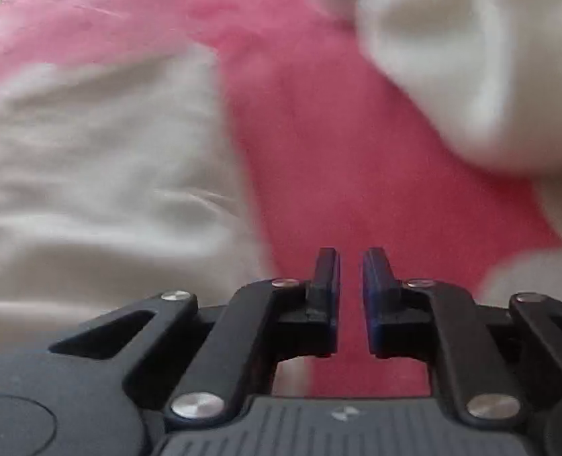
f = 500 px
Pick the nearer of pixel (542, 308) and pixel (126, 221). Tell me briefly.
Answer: Pixel (542, 308), it seems.
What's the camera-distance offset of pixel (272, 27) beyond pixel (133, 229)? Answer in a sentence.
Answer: Pixel (272, 27) sits 16.3 centimeters further back.
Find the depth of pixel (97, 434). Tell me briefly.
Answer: Roughly 5.5 centimeters from the viewpoint.
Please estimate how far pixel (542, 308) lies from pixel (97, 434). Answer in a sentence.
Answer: That's roughly 7.7 centimeters.
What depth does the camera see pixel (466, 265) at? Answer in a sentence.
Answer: The depth is 21.5 centimeters.
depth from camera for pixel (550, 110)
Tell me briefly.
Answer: Around 19.8 centimeters.
